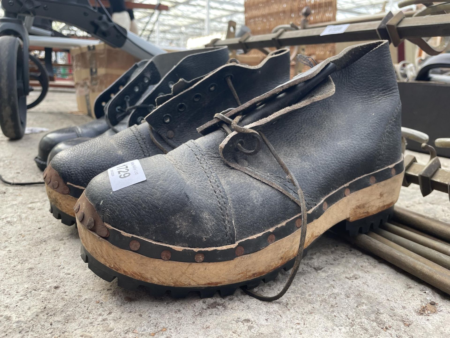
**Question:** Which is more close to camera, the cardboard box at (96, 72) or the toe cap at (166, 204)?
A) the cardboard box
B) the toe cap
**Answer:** B

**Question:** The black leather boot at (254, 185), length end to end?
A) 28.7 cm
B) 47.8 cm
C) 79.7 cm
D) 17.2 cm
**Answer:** A

